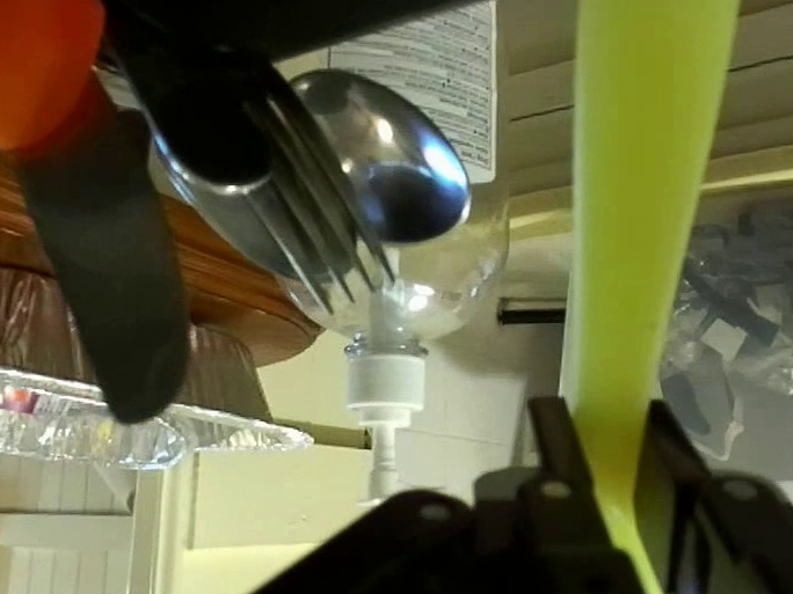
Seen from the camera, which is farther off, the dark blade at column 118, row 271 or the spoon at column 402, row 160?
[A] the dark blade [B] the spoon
[B]
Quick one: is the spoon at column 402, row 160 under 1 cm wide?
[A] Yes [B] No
[B]
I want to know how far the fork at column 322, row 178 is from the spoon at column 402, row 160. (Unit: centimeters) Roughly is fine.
2 cm
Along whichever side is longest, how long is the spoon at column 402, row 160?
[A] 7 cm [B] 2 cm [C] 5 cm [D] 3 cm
[C]
